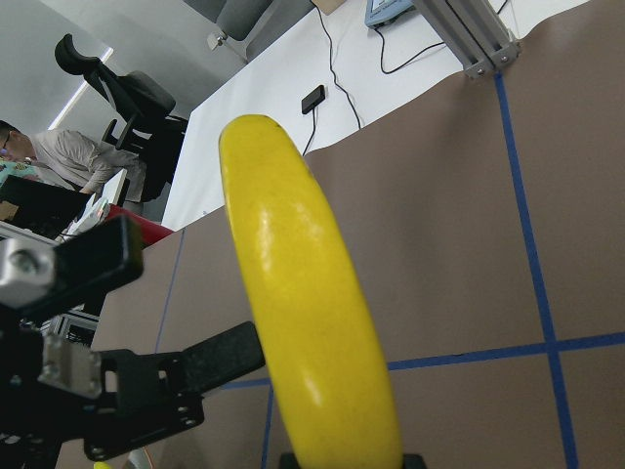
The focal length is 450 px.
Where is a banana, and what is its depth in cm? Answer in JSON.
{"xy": [326, 365], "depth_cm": 13.4}
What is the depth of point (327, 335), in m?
0.137
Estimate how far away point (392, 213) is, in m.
0.638
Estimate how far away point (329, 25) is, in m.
1.218
